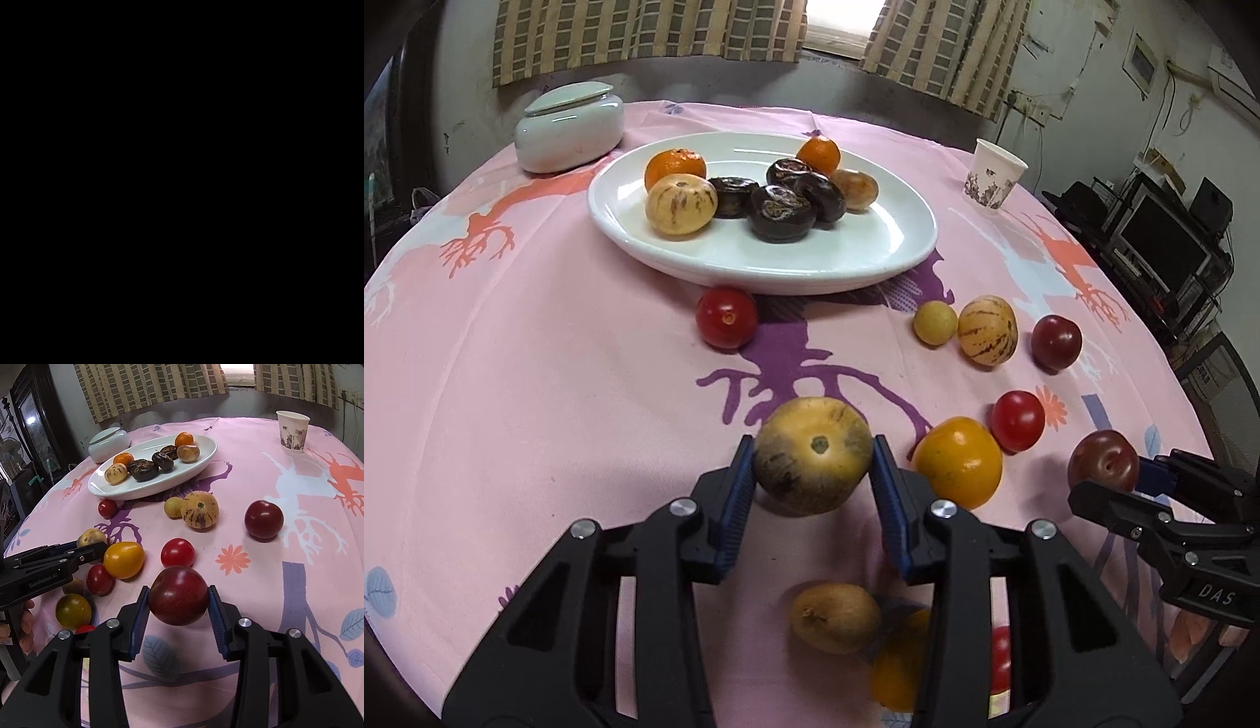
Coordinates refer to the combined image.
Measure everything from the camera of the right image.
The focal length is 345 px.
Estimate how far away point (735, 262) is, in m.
0.19
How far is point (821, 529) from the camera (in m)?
0.12
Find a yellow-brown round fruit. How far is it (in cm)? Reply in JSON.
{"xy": [813, 462], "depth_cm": 10.0}
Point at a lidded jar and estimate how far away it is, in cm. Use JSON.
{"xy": [569, 131], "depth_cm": 22.4}
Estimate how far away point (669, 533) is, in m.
0.07
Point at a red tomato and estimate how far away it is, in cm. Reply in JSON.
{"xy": [727, 316], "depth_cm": 14.6}
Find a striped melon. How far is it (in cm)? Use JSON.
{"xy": [987, 330], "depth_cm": 17.2}
